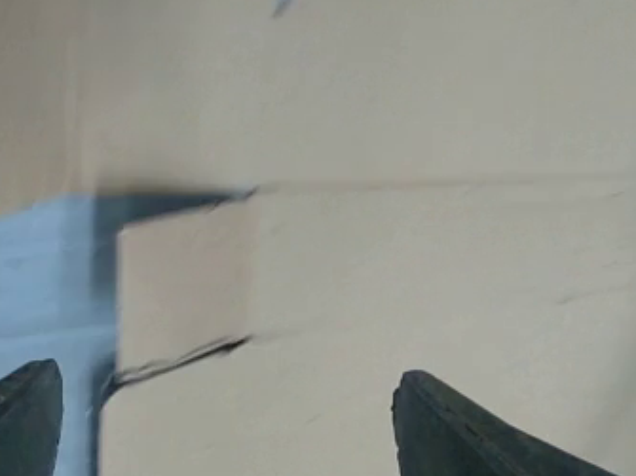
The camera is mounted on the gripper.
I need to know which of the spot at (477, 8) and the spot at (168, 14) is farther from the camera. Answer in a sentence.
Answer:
The farther one is the spot at (477, 8).
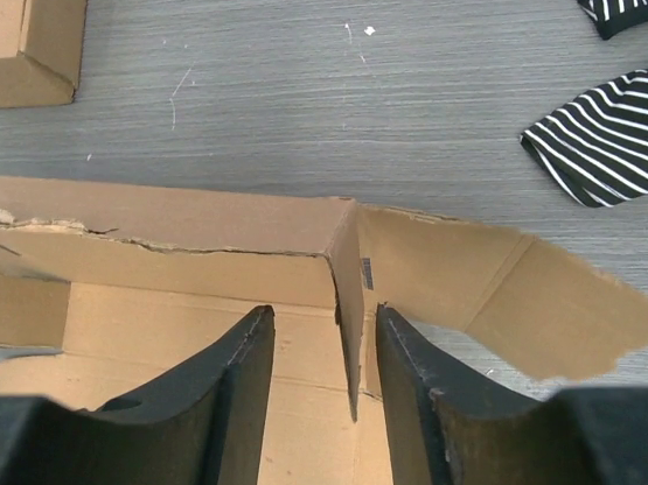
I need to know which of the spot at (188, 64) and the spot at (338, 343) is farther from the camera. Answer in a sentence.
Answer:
The farther one is the spot at (188, 64).
